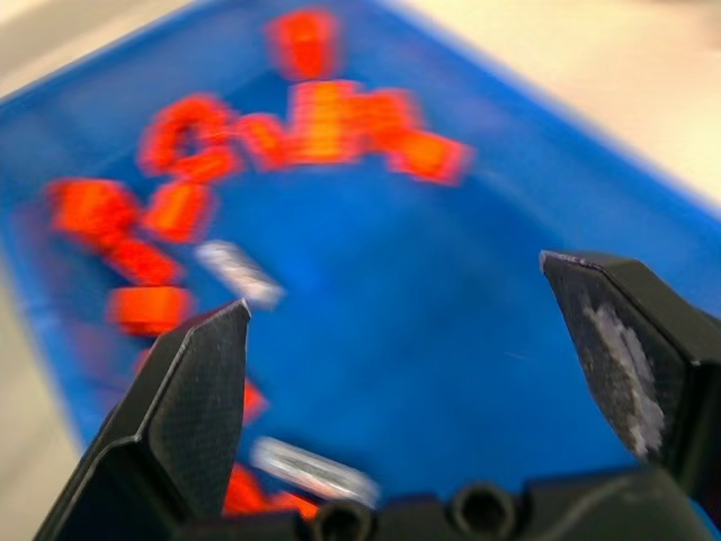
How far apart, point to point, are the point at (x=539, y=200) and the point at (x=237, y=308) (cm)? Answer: About 17.8 cm.
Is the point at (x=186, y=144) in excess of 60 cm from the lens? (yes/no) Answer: No.
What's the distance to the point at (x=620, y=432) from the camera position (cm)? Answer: About 7.5 cm.
